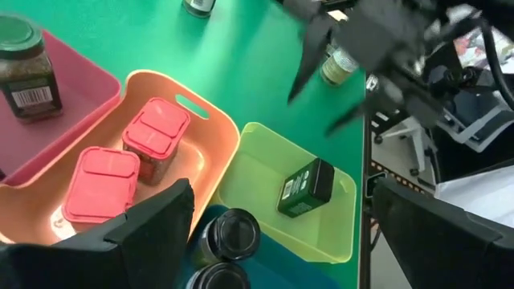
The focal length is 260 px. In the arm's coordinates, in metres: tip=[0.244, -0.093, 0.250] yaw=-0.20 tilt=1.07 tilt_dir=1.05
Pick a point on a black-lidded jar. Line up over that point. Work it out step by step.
Black-lidded jar: pixel (229, 242)
Going straight down, the gripper lands at: (159, 278)
Gap right in the picture ≈ 0.029 m
Gap up in the picture ≈ 0.015 m
Picture right, in the arm's axes = (cos(yaw), sin(yaw)) = (cos(-0.20), sin(-0.20)) = (0.980, -0.199)
Picture up, in the arm's axes = (-sin(yaw), cos(yaw)) = (0.199, 0.980)
Move = gap right × picture right + gap up × picture up = 0.029 × (0.980, -0.199) + 0.015 × (0.199, 0.980) = (0.031, 0.009) m
New position = tip + move = (0.244, -0.093) + (0.031, 0.009) = (0.275, -0.084) m
Distance to move = √(0.031² + 0.009²) = 0.032 m
Already lined up (within 0.02 m)? 0.032 ≥ 0.02, so no
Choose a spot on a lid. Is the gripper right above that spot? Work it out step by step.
Lid: pixel (22, 46)
Going straight down, the gripper lands at: (159, 278)
Gap right in the picture ≈ -0.170 m
Gap up in the picture ≈ 0.144 m
Picture right, in the arm's axes = (cos(yaw), sin(yaw)) = (cos(-0.20), sin(-0.20)) = (0.980, -0.199)
Picture up, in the arm's axes = (-sin(yaw), cos(yaw)) = (0.199, 0.980)
Move = gap right × picture right + gap up × picture up = -0.170 × (0.980, -0.199) + 0.144 × (0.199, 0.980) = (-0.138, 0.175) m
New position = tip + move = (0.244, -0.093) + (-0.138, 0.175) = (0.106, 0.082) m
Distance to move = √((-0.138)² + 0.175²) = 0.223 m
Lined up (within 0.02 m)? 0.223 ≥ 0.02, so no
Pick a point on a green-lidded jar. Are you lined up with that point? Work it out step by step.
Green-lidded jar: pixel (27, 76)
Going straight down, the gripper lands at: (159, 278)
Gap right in the picture ≈ -0.168 m
Gap up in the picture ≈ 0.141 m
Picture right, in the arm's axes = (cos(yaw), sin(yaw)) = (cos(-0.20), sin(-0.20)) = (0.980, -0.199)
Picture up, in the arm's axes = (-sin(yaw), cos(yaw)) = (0.199, 0.980)
Move = gap right × picture right + gap up × picture up = -0.168 × (0.980, -0.199) + 0.141 × (0.199, 0.980) = (-0.137, 0.172) m
New position = tip + move = (0.244, -0.093) + (-0.137, 0.172) = (0.107, 0.079) m
Distance to move = √((-0.137)² + 0.172²) = 0.220 m
Lined up (within 0.02 m)? 0.220 ≥ 0.02, so no
